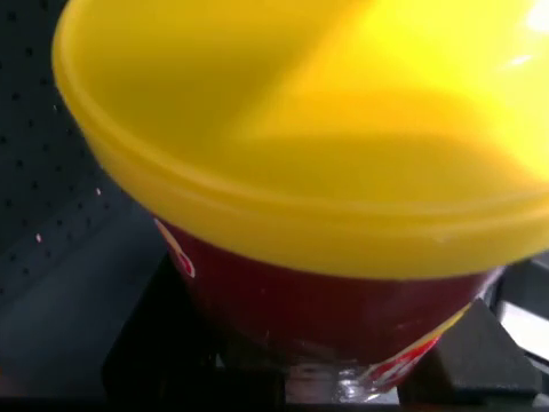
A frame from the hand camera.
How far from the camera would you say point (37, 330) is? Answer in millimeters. 307
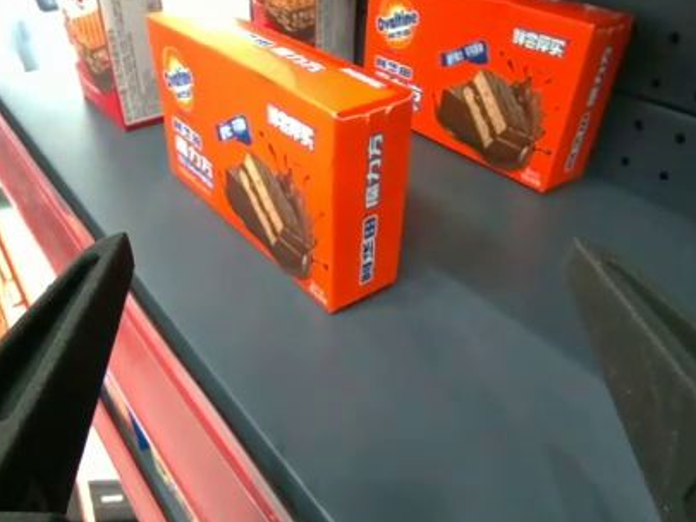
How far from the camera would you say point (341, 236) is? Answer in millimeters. 249
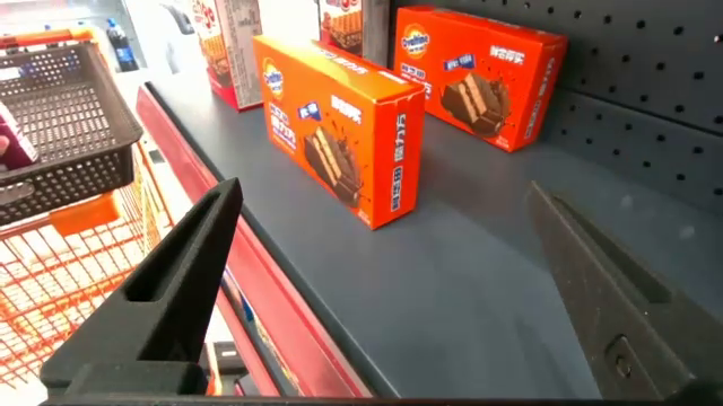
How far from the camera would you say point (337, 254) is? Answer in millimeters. 256
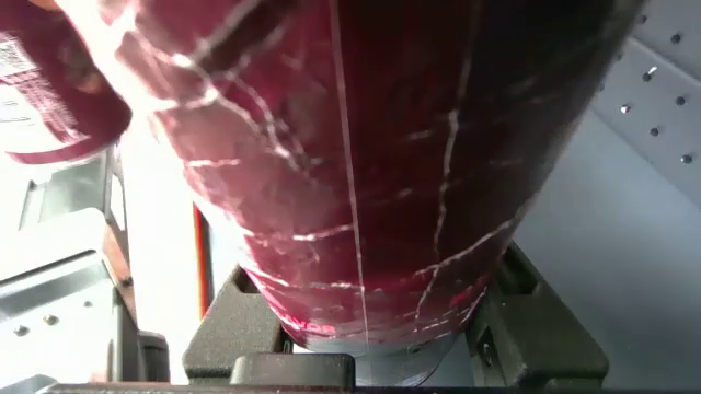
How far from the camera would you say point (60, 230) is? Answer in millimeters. 347
